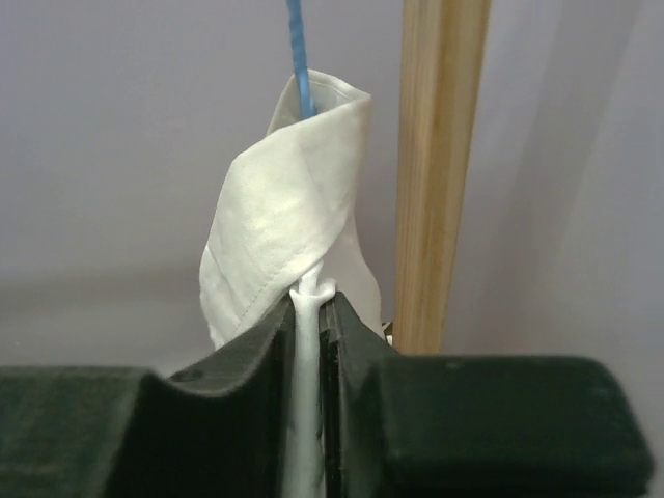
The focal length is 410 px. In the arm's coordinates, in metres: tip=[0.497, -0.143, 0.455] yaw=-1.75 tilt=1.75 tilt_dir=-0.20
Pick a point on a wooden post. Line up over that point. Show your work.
Wooden post: pixel (441, 166)
Spot straight below the gripper: (310, 298)
Offset right in the image ≈ 0.054 m
Offset up in the image ≈ 0.041 m
Image right, in the arm's axes = (cos(yaw), sin(yaw)) = (cos(-1.75), sin(-1.75)) = (-0.178, -0.984)
Image up, in the arm's axes = (-sin(yaw), cos(yaw)) = (0.984, -0.178)
Move = offset right × image right + offset up × image up = 0.054 × (-0.178, -0.984) + 0.041 × (0.984, -0.178) = (0.031, -0.060) m
Goal = tip + move = (0.497, -0.143) + (0.031, -0.060) = (0.528, -0.203) m
Length of the move = √(0.031² + (-0.060)²) = 0.068 m
Already lined up (within 0.02 m)? 0.068 ≥ 0.02, so no
